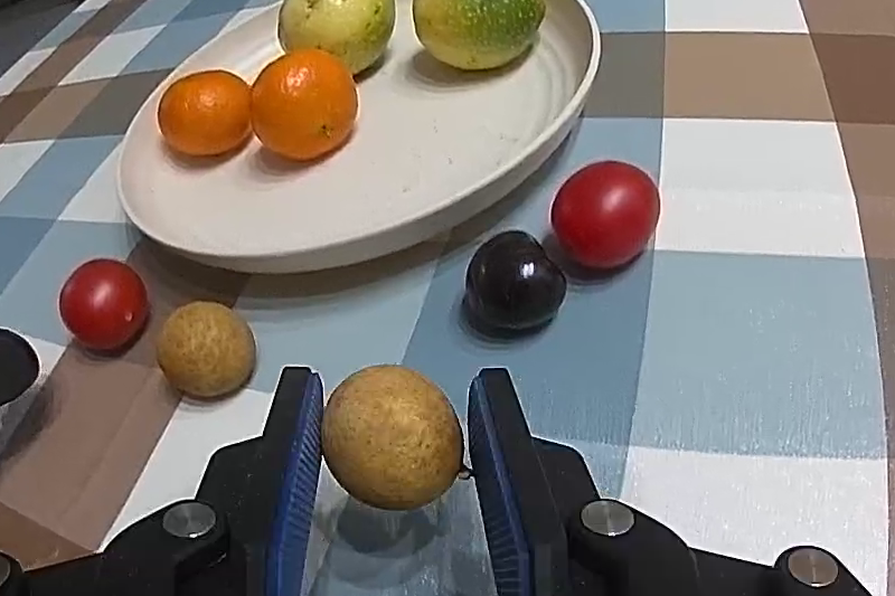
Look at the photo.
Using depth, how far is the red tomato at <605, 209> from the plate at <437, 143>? 8.8 cm
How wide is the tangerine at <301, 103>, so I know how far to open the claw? 4.0 cm
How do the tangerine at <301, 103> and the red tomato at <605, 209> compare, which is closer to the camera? The red tomato
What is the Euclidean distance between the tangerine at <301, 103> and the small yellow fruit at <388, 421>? 15.6 cm
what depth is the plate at 25.3 cm
